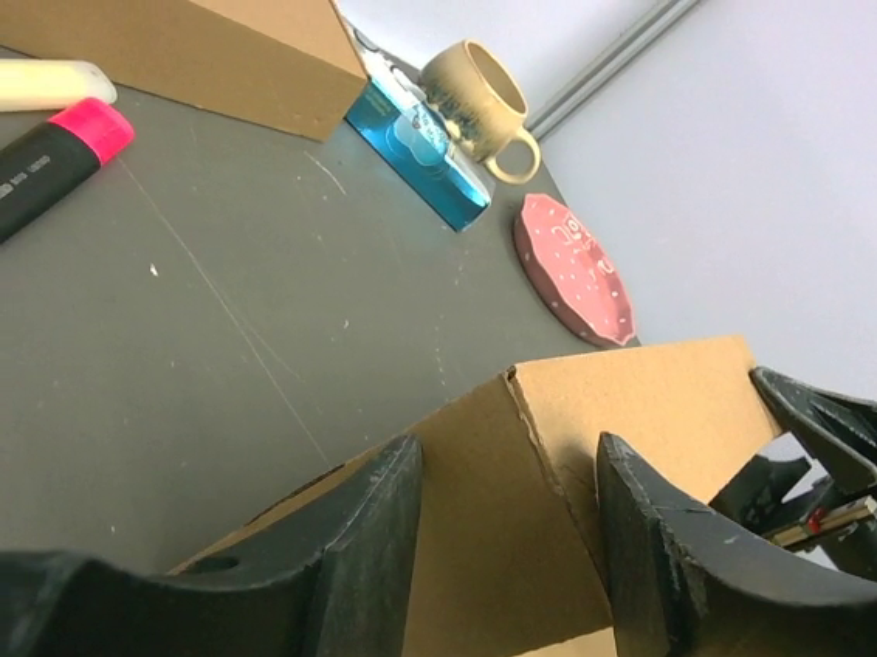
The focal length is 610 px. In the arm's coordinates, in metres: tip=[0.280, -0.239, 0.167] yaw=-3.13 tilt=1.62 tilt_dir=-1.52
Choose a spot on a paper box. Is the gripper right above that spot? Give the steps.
Paper box: at (276, 65)
Spot straight below the gripper: (507, 450)
Offset right in the picture: about -0.089 m
Offset up in the picture: about 0.305 m
Picture right, in the arm's axes = (cos(yaw), sin(yaw)) = (cos(-3.13), sin(-3.13)) = (-1.000, -0.012)
Picture up, in the arm's axes = (-sin(yaw), cos(yaw)) = (0.012, -1.000)
Move = offset right * picture right + offset up * picture up = -0.089 * (-1.000, -0.012) + 0.305 * (0.012, -1.000) = (0.093, -0.304) m
New position = tip + move = (0.280, -0.239) + (0.093, -0.304) = (0.373, -0.543) m
Length of the move = sqrt(0.093^2 + (-0.304)^2) = 0.318 m
Lined up (within 0.02 m)? 0.318 >= 0.02, so no
